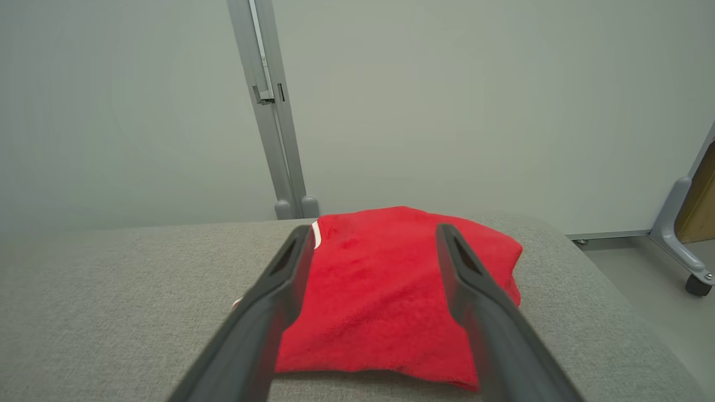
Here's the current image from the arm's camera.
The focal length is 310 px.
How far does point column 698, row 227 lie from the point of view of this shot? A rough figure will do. 34 inches
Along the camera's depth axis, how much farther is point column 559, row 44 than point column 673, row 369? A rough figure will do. 12 inches
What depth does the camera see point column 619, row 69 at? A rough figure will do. 21 inches
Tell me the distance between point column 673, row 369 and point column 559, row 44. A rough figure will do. 20 inches
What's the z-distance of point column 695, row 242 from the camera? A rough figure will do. 35 inches
